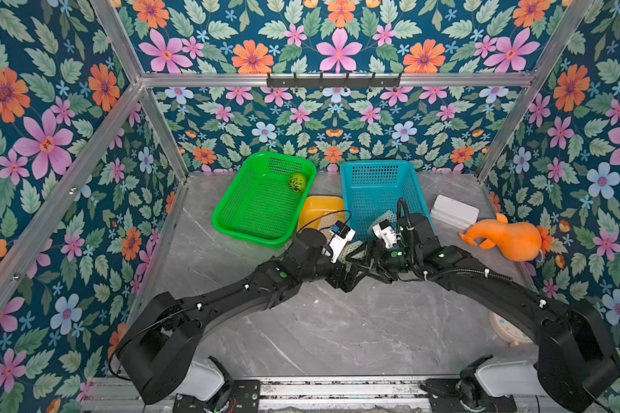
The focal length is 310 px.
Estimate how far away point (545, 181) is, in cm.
93.4
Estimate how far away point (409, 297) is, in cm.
91.8
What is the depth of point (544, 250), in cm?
94.6
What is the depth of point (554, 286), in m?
0.91
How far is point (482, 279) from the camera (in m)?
0.55
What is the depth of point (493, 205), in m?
1.19
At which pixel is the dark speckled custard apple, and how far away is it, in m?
(297, 183), 1.111 m
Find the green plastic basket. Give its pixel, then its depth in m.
(260, 207), 1.117 m
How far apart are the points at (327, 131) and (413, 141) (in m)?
0.33
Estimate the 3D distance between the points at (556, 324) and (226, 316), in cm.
48.9
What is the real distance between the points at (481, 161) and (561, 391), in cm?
94.1
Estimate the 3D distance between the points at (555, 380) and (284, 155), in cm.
97.7
